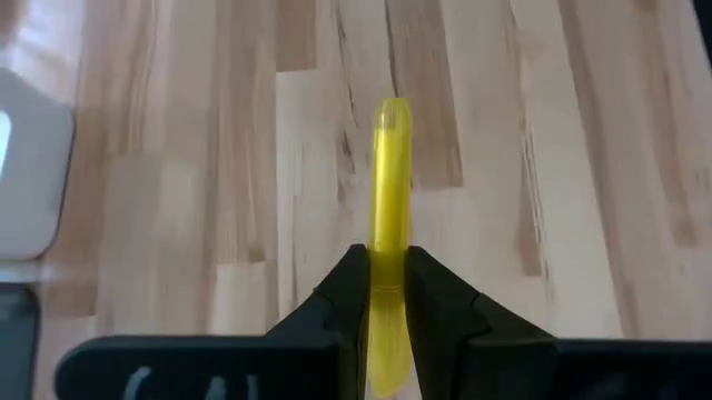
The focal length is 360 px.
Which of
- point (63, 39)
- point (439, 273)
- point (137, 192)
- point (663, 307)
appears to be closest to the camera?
point (439, 273)

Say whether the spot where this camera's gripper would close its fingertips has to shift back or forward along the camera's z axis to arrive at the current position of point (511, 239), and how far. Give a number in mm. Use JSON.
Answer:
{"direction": "forward", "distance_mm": 132}

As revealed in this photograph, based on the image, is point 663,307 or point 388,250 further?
point 663,307

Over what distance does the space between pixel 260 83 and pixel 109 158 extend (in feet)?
0.43

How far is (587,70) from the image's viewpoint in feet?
0.86

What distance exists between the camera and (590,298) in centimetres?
23.0

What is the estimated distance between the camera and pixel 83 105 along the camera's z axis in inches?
11.36

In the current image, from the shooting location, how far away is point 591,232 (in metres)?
0.24

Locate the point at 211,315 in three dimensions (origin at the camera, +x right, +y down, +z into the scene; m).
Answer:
(-0.101, 0.077, 0.246)

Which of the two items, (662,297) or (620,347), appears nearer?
(620,347)

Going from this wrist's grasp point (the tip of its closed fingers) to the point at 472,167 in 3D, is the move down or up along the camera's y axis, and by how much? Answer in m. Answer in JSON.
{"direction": "up", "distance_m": 0.044}

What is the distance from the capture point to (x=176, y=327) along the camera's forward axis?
247 mm

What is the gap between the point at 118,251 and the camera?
0.856 feet

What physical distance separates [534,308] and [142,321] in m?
0.27

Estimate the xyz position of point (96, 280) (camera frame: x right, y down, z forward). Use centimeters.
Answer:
(-19.0, 5.6, 25.8)

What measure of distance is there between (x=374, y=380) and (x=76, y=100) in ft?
1.07

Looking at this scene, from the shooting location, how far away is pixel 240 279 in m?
0.25

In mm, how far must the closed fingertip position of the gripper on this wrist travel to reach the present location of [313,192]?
158

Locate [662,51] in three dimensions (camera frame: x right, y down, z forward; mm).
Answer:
(222, -111, 261)

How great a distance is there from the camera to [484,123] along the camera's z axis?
260 millimetres

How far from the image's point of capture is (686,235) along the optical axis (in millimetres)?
233

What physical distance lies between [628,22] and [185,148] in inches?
13.71

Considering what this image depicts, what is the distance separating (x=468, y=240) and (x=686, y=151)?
0.534ft

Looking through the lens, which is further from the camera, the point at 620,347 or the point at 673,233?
the point at 673,233

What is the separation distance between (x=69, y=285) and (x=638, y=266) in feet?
1.29

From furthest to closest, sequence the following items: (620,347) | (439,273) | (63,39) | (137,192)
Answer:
(63,39) → (137,192) → (439,273) → (620,347)

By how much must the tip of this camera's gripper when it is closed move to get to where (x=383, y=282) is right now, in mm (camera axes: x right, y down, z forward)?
(-3, 3, -11)
